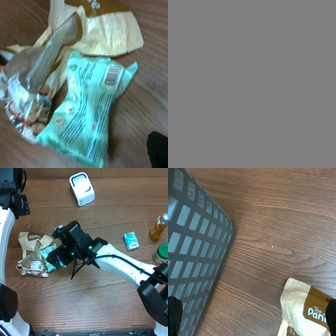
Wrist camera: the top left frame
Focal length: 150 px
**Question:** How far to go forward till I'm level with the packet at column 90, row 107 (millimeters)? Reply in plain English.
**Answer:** 60 mm ahead.

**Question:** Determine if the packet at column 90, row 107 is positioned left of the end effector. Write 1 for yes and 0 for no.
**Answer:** 0

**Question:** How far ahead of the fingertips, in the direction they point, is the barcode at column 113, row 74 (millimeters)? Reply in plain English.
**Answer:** Around 77 mm forward.

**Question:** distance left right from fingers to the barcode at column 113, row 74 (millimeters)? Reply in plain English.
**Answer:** Looks like 40 mm right.

